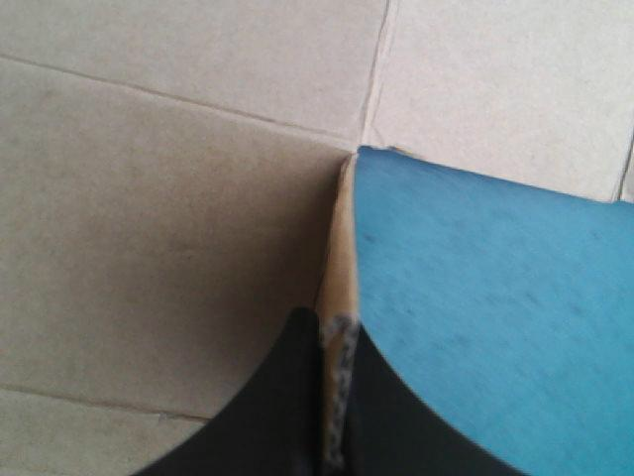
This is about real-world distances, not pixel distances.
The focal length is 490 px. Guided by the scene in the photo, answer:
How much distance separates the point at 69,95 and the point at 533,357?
18.8 cm

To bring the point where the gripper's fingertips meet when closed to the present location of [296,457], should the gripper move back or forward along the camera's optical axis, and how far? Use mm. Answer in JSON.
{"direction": "back", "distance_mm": 60}

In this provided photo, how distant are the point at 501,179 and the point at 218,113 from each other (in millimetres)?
101

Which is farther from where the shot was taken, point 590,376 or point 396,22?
point 590,376

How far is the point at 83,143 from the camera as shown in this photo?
0.153m

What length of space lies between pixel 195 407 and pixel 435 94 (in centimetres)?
13.7

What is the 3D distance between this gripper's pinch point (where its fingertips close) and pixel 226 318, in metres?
0.059

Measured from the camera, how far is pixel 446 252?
0.177 meters

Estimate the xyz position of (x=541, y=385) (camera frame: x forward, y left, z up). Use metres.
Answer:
(0.194, -0.088, -0.067)

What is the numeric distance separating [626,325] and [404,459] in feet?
0.566

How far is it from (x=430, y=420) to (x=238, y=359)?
112 mm

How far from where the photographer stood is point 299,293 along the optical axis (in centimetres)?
17.3

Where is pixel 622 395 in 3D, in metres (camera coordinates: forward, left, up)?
(0.200, -0.124, -0.073)

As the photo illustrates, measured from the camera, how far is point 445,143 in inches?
6.67

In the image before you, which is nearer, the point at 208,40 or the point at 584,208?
the point at 208,40

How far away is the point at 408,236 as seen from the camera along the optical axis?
174mm

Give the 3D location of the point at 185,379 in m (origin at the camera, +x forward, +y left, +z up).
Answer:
(0.173, 0.046, -0.058)

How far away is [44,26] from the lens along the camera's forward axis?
146mm

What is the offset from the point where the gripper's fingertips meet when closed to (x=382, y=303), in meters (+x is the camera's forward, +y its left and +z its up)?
(0.056, -0.023, 0.000)

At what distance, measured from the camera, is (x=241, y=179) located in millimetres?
162

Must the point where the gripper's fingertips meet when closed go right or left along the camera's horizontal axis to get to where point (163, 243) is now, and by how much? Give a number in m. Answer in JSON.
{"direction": "left", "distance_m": 0.052}

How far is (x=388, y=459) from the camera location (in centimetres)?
6.2

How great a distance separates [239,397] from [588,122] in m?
0.158

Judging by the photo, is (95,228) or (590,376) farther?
(590,376)

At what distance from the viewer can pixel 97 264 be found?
161 mm
